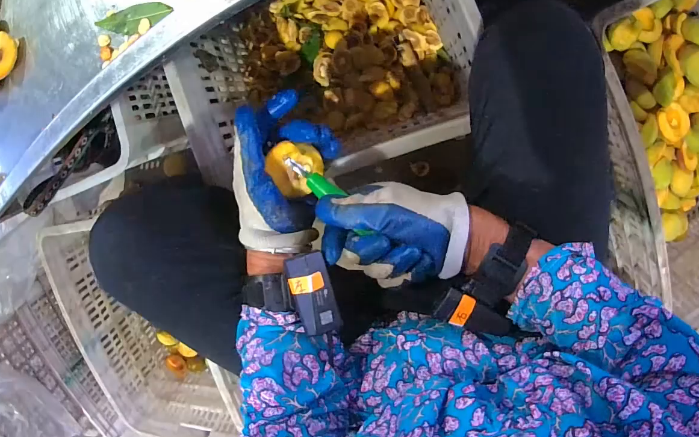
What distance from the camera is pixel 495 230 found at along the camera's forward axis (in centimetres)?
28.1

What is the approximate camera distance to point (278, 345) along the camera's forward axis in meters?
0.30

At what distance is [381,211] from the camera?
28.3 centimetres

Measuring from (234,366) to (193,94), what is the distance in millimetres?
321

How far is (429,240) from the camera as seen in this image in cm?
27.7

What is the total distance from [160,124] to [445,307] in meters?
0.51

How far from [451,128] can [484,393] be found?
0.26 meters

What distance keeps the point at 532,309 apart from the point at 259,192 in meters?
0.25

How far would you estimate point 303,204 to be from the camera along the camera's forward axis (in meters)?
0.35

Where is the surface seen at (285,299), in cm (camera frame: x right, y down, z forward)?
(-5.6, 7.1, 31.6)

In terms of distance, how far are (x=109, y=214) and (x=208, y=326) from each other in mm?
142

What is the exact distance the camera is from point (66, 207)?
77.2cm

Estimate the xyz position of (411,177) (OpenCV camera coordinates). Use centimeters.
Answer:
(11.3, -7.5, 66.9)

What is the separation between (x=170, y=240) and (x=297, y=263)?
0.407 ft

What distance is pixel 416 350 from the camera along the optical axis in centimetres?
30.9

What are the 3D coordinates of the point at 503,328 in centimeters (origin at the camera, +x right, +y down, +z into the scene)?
(13.8, 9.8, 30.1)

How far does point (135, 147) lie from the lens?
0.46 metres

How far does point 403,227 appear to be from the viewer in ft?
0.91
